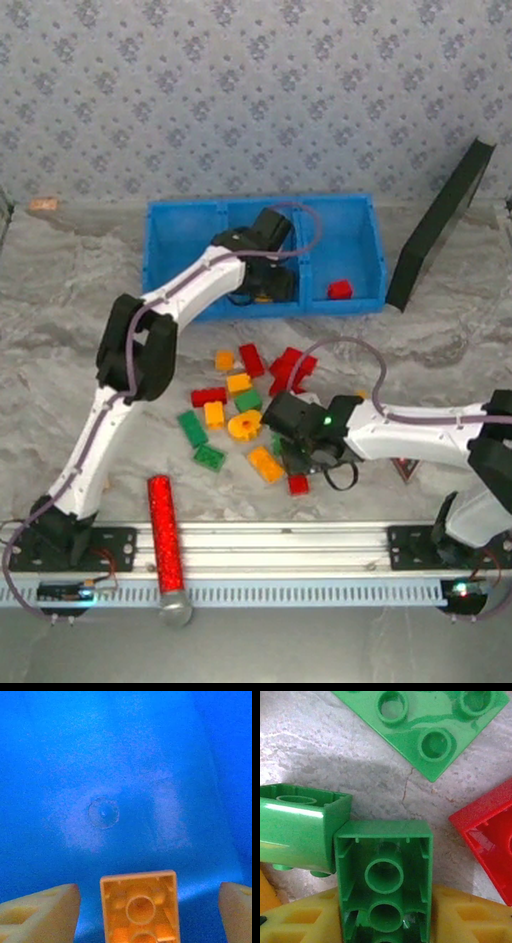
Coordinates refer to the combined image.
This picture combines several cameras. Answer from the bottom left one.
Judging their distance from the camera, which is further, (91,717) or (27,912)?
(91,717)

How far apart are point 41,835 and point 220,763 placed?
0.099 metres

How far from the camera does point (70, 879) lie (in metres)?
0.109

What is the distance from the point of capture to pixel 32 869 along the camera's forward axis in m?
0.109

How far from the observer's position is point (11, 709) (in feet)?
0.352

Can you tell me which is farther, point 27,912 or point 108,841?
point 108,841

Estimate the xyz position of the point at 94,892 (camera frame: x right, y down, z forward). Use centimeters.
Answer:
(-1.6, 4.0, 10.9)

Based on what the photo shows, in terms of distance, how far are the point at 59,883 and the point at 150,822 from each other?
0.057m

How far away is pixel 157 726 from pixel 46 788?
6.6 centimetres

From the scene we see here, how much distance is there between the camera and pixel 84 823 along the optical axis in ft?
0.356

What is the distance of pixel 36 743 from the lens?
108mm

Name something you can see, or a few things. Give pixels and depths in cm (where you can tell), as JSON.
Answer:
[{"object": "bin", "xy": [132, 754], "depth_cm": 10.7}, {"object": "orange brick", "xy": [139, 901]}]

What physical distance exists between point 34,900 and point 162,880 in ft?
0.174

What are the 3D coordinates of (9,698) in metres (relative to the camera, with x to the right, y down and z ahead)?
(-0.058, -0.059, 0.107)

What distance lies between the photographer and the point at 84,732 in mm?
107

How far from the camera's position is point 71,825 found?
0.109 metres

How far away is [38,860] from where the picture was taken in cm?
10.9
